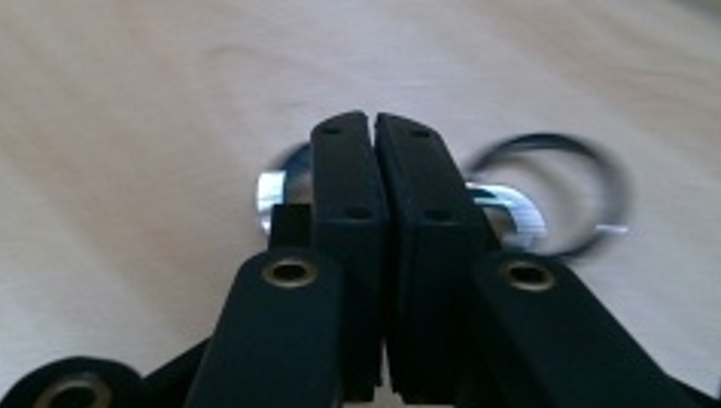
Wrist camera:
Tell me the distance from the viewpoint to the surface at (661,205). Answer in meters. The depth is 0.129 meters.
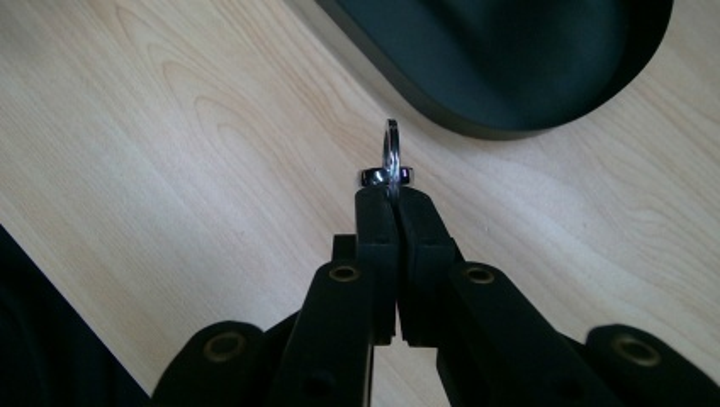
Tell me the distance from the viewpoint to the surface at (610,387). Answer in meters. The depth is 0.055 meters.
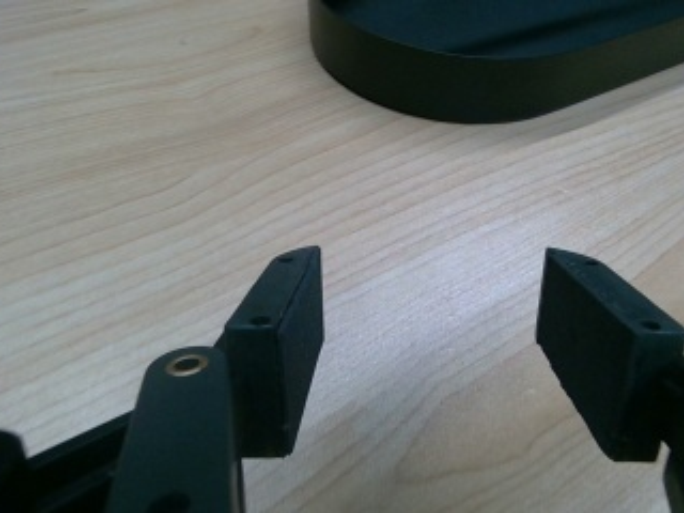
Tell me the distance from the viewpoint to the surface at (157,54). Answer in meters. The depth is 0.230 meters.
